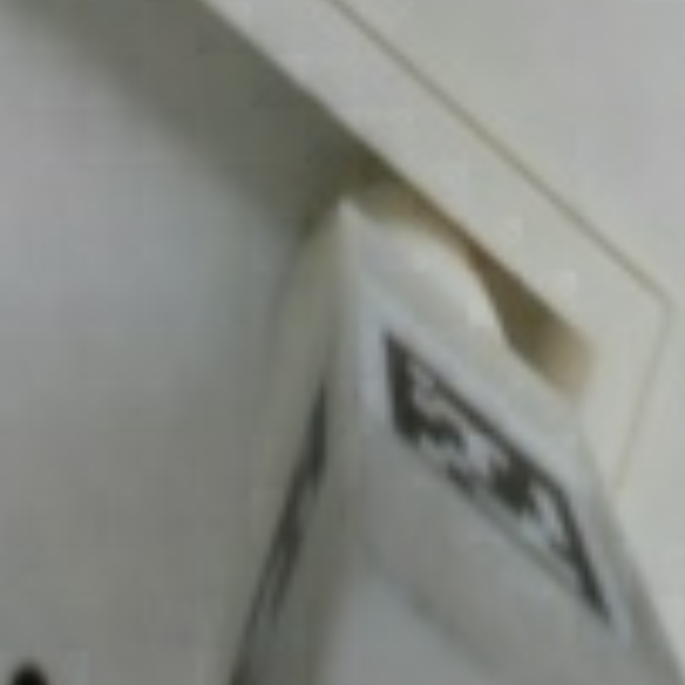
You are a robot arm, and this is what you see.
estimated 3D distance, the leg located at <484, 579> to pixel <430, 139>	5.9 cm.
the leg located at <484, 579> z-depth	7.3 cm.
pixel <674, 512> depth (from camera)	13.3 cm.
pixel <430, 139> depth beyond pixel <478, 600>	5.7 cm.
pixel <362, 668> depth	6.2 cm.
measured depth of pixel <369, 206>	13.5 cm.
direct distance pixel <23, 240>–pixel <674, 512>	9.1 cm.
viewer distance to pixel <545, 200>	12.8 cm.
